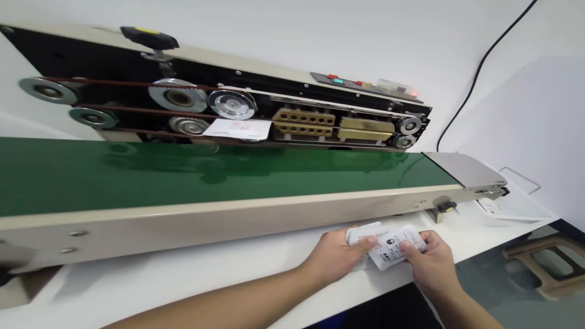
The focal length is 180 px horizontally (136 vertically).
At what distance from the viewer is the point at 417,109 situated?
336 millimetres

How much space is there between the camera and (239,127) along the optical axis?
0.952 ft

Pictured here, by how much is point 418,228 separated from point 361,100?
376 millimetres

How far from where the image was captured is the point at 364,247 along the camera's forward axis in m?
0.228

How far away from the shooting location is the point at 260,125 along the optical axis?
306 millimetres

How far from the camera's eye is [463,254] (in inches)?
10.12

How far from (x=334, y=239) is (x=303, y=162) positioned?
214 millimetres

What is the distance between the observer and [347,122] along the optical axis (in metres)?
0.317

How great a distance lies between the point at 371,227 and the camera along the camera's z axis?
255mm

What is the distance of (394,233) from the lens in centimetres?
23.4

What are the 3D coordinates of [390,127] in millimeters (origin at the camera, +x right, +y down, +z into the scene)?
(178, -100, 317)

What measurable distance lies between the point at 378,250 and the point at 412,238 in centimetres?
6.0

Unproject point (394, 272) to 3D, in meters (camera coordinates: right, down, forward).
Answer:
(0.147, 0.226, 0.233)

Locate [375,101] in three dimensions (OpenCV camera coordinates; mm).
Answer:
(156, -168, 338)

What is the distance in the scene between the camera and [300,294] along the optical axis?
0.210m
